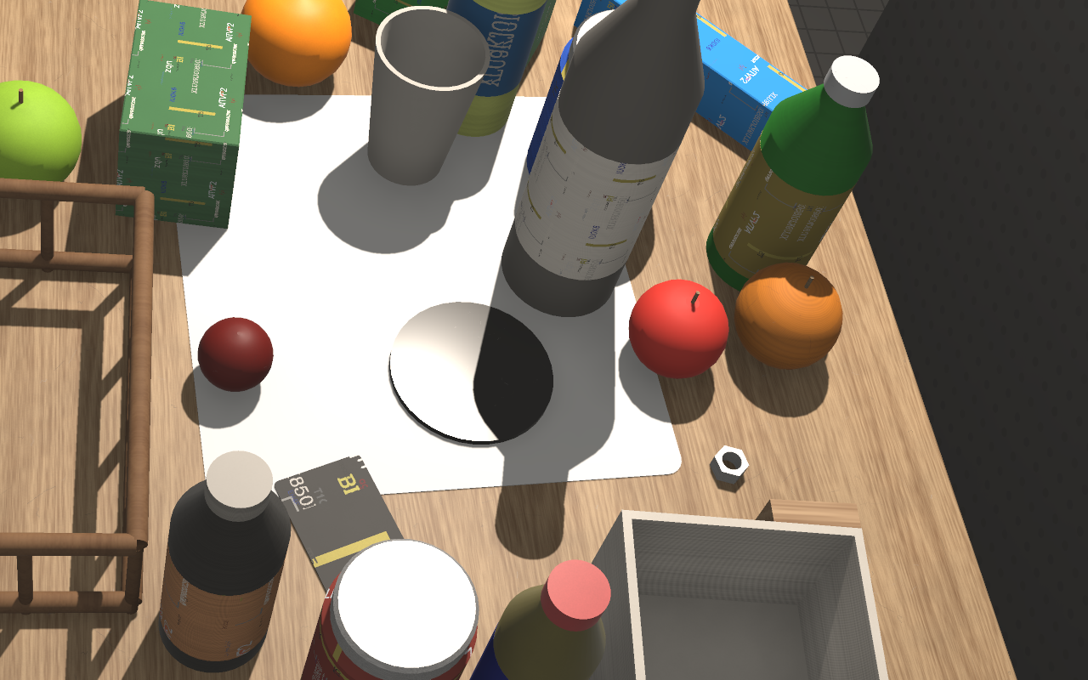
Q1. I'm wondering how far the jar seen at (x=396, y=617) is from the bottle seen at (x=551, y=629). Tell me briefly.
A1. Close to 7.2 centimeters.

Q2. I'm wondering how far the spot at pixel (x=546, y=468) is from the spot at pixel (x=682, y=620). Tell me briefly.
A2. Close to 12.1 centimeters.

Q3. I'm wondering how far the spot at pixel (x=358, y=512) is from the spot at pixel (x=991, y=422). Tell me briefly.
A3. Close to 68.4 centimeters.

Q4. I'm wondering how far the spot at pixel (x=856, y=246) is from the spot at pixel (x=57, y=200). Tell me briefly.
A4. Close to 53.7 centimeters.

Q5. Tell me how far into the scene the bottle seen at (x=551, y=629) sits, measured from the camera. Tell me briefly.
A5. Around 75.7 centimeters.

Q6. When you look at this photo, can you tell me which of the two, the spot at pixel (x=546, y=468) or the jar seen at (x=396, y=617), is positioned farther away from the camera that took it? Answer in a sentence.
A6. That's the spot at pixel (x=546, y=468).

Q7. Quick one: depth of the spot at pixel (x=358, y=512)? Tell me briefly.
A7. Roughly 92.5 centimeters from the viewpoint.

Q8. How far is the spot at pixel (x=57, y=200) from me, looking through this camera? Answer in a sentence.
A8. That's 91.3 centimeters.

